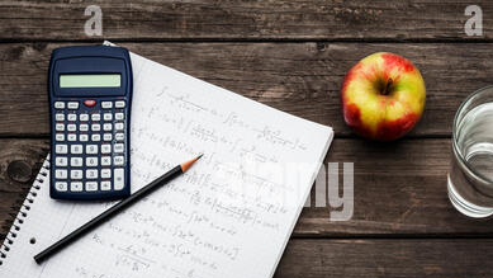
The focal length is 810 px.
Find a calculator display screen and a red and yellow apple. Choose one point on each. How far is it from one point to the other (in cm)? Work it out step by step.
Calculator display screen: pixel (90, 80), depth: about 71.2 cm
Red and yellow apple: pixel (383, 97), depth: about 68.6 cm
Difference in the image plane: about 25.3 cm
Depth difference = 71.2 - 68.6 = 2.6 cm
Total distance = sqrt(difference in the image plane^2 + depth difference^2) = sqrt(25.3^2 + 2.6^2) = 25.4 cm
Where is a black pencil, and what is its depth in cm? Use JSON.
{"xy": [113, 211], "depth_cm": 69.6}
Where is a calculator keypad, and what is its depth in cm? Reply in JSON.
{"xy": [89, 146], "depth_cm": 70.2}
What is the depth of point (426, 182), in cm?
71.2
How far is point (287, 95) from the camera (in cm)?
72.8
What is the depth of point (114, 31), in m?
0.738
